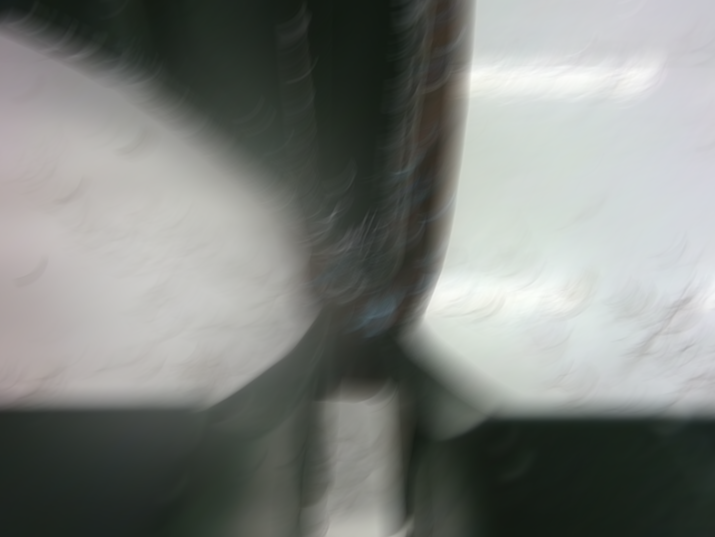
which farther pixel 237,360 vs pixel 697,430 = pixel 237,360
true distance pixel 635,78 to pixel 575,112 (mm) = 21
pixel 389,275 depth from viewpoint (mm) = 128
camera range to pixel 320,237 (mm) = 121
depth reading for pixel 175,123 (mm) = 142
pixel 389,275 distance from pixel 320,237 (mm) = 23
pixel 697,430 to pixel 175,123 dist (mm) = 151
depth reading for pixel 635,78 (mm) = 140
